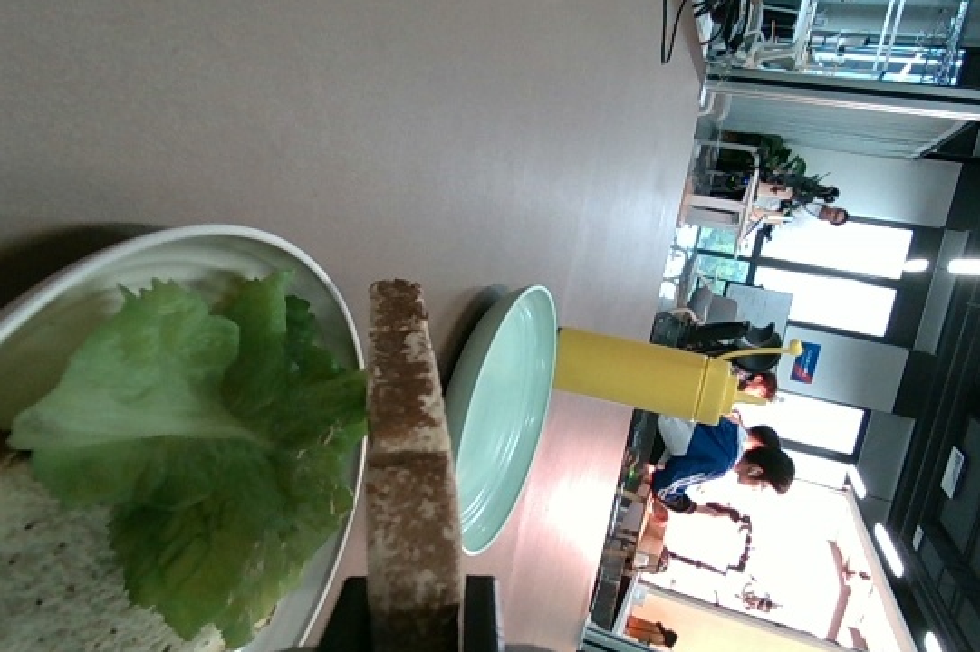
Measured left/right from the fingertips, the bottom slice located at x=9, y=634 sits 105 mm to the left.
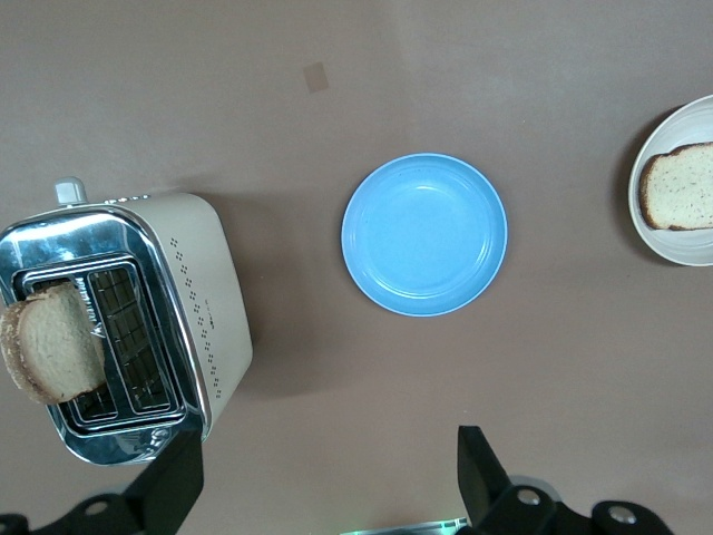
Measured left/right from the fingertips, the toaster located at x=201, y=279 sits 152 mm to the left.
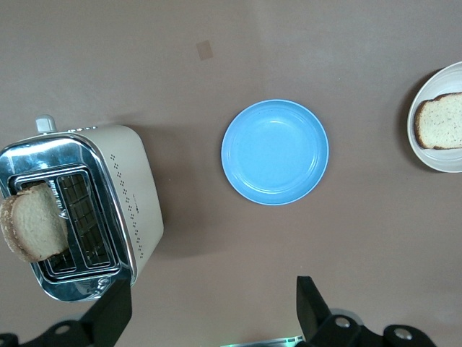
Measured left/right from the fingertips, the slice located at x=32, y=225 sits 255 mm to the left.
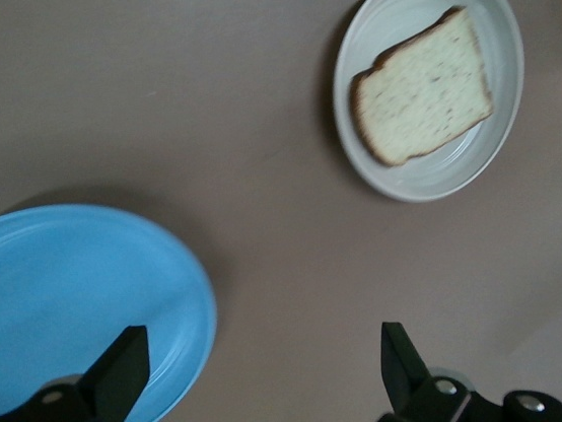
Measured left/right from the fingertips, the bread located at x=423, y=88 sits 125 mm to the right.
